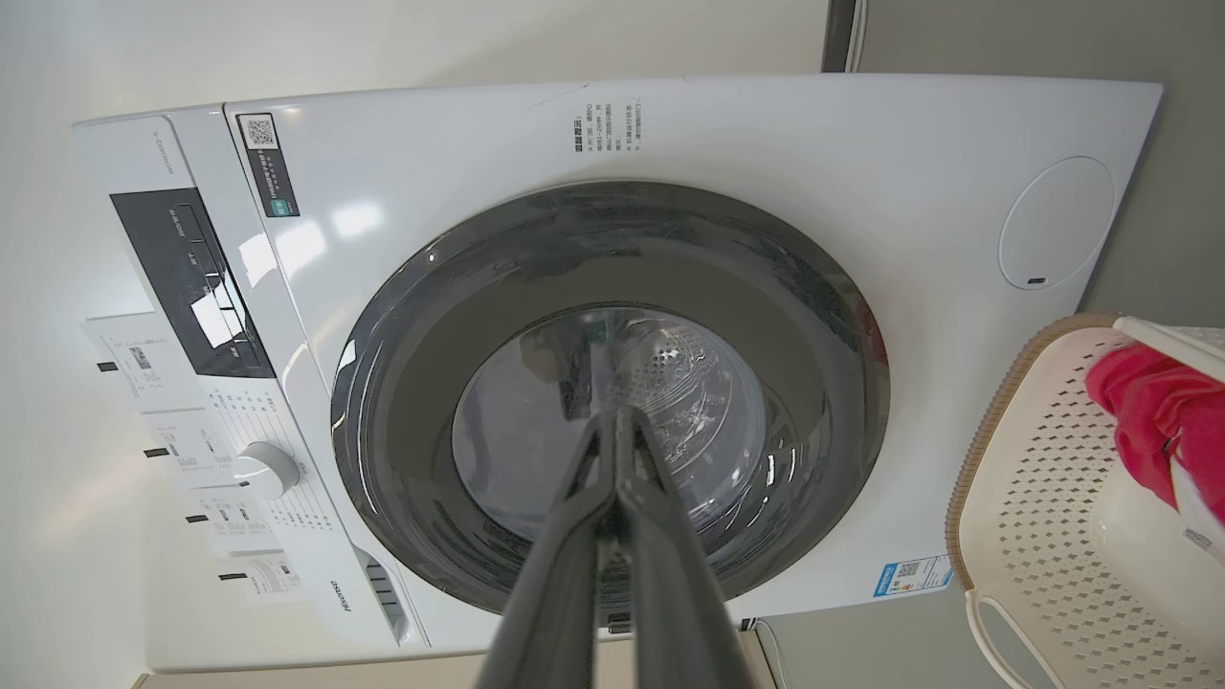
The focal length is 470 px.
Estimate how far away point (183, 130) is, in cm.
30.3
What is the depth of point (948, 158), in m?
0.326
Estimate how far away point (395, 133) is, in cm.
31.0
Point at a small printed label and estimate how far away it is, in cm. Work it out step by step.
Position in the image: (606, 127)
Edges: (570, 125), (641, 125)
Size in pixels = 641 - 570 = 71 px
Real size ~ 4.7 cm
Distance = focal length * real size / size in pixels = 470 * 4.7 / 71 = 31.1 cm
